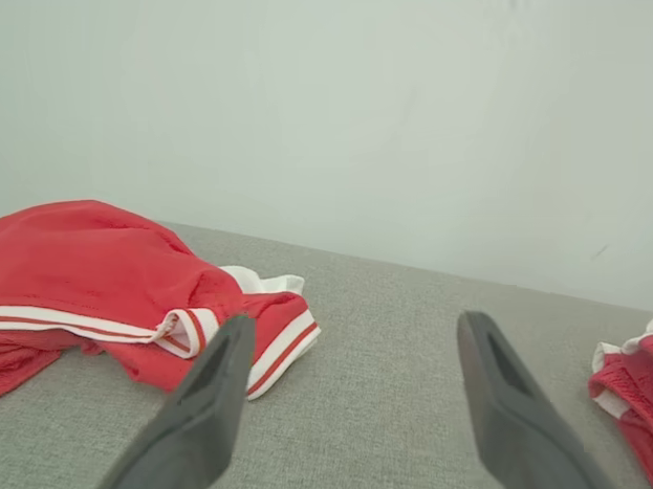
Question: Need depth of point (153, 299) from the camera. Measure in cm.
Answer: 28.1 centimetres.

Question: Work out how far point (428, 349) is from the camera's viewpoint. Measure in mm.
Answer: 329 millimetres.

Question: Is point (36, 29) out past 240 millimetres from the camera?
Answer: Yes.

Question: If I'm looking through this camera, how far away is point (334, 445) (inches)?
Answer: 9.5 inches.

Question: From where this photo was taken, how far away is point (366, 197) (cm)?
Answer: 62.0 centimetres.

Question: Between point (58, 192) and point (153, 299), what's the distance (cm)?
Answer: 46.3 centimetres.

